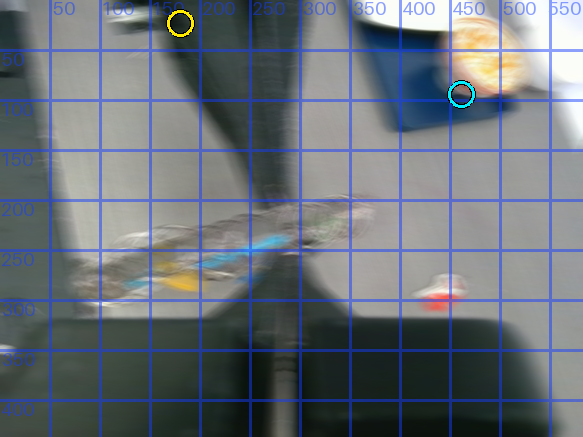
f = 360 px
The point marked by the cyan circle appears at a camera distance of 0.48 m.
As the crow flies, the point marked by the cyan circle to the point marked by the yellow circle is 0.45 m.
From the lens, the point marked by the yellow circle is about 0.13 m away.
